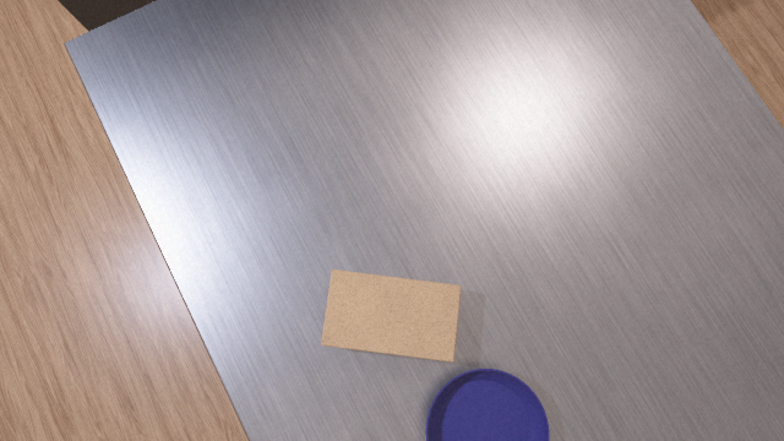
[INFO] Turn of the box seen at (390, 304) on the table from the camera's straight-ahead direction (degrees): 86
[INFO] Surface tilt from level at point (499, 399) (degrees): 0
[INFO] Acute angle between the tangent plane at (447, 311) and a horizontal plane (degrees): 0
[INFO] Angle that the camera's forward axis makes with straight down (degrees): 11
